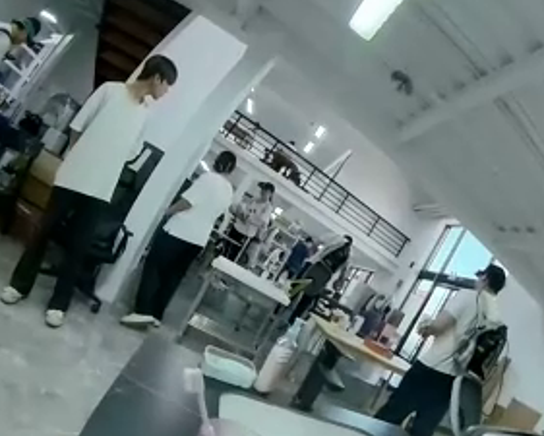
The nearer to the camera, of pixel column 368, row 68 and pixel column 409, row 281, is pixel column 368, row 68.
The nearer to the camera, of pixel column 357, row 400 and pixel column 409, row 196, is pixel column 357, row 400.
The nearer to the camera, of pixel column 395, row 223 and pixel column 355, row 322, is pixel column 355, row 322.
Pixel column 169, row 409 sits 0.42 m from the camera.
Measured in 3D, the distance from pixel column 355, row 322 to pixel column 409, row 196 is 2.67 m.
The distance of pixel column 368, row 68 from pixel column 409, row 281 is about 3.22 m.
